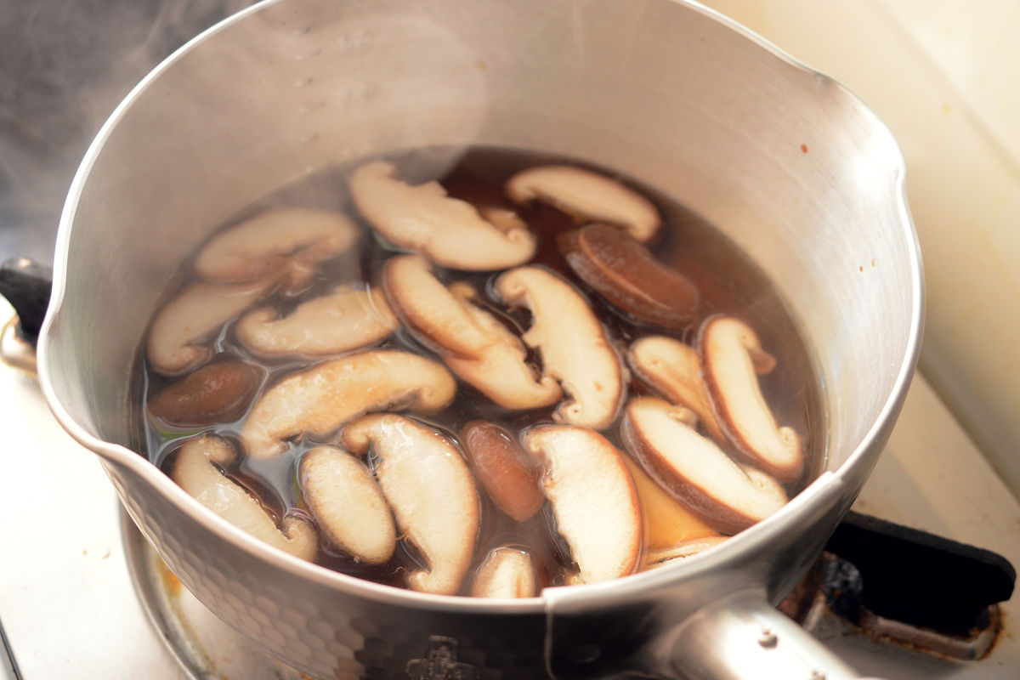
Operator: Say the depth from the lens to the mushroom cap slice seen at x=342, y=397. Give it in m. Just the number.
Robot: 0.303
